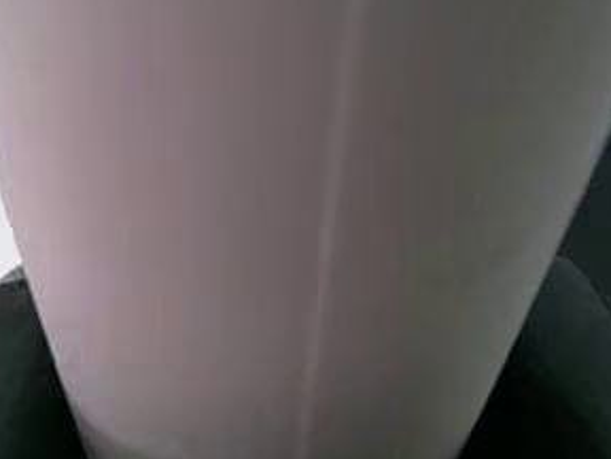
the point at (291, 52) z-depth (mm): 53
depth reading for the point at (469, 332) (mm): 57
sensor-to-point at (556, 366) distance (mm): 65
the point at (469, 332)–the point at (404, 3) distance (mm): 21
